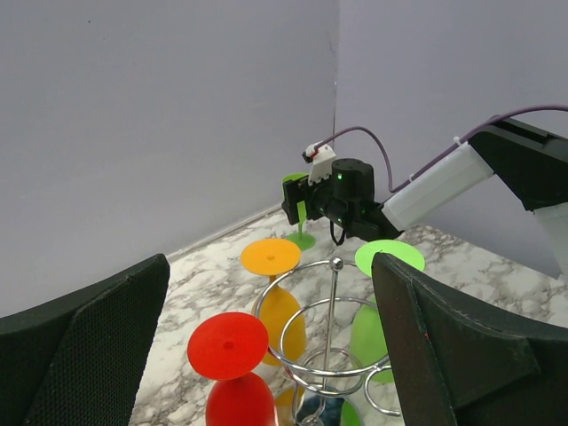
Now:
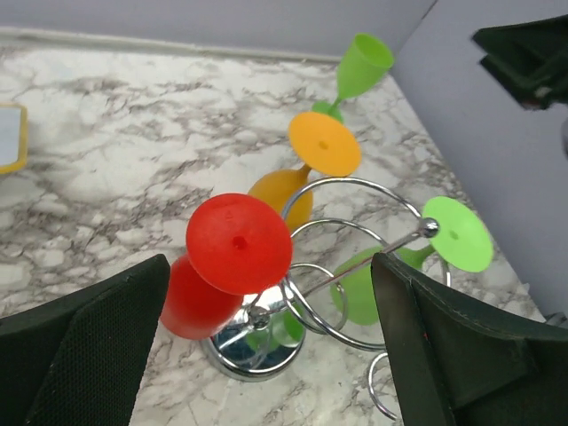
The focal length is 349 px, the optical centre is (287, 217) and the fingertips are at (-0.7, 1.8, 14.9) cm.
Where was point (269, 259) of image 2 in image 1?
[252, 346]
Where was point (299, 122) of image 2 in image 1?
[247, 251]
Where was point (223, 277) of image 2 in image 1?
[221, 371]
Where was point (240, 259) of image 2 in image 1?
[231, 355]
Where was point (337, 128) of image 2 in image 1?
[278, 241]
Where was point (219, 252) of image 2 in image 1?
[215, 357]
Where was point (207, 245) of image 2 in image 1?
[205, 357]
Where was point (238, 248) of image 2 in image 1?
[228, 349]
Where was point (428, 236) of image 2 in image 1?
[339, 268]
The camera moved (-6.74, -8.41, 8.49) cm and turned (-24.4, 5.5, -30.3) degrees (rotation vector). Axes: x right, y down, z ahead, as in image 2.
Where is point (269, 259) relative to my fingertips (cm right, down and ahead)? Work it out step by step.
In image 1: (252, 346)
Lens distortion: small
Corrected for the turn = (252, 346) rotated by (24.4, -5.5, 30.3) degrees = (200, 157)
Disparity in y = 157 - 259 = -102 px
Pixels from centre = 157 - 217 = -60 px
Depth = (focal length * move down - pixels from centre * move ahead) / disparity = (349 * (-8.41) - (-60) * 8.49) / (-102) = (-2935.09 - (-509.4)) / (-102) = -2425.69 / (-102) = 23.8 cm
Right of the camera = (x - centre x) * depth / focal length = (269 - 287) * 23.8 / 349 = -1.2 cm
Down from the camera = (y - centre y) * depth / focal length = (259 - 217) * 23.8 / 349 = 2.9 cm
From the fingertips = (right, down, depth) - fingertips = (-1.2, 2.9, 23.8) - (-0.7, 1.8, 14.9) = (-0.5, 1.1, 8.9) cm
Is that point where the fingertips would close? no
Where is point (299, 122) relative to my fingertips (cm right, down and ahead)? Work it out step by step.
In image 1: (247, 251)
Lens distortion: small
Corrected for the turn = (247, 251) rotated by (24.4, -5.5, 30.3) degrees = (238, 67)
Disparity in x = 238 - 299 = -61 px
Pixels from centre = 238 - 287 = -49 px
Depth = (focal length * move right - pixels from centre * move ahead) / disparity = (349 * (-6.74) - (-49) * 8.49) / (-61) = (-2352.26 - (-416.01)) / (-61) = -1936.25 / (-61) = 31.7 cm
Right of the camera = (x - centre x) * depth / focal length = (299 - 287) * 31.7 / 349 = 1.1 cm
Down from the camera = (y - centre y) * depth / focal length = (122 - 217) * 31.7 / 349 = -8.6 cm
From the fingertips = (right, down, depth) - fingertips = (1.1, -8.6, 31.7) - (-0.7, 1.8, 14.9) = (1.8, -10.4, 16.8) cm
Is that point where the fingertips would close? no
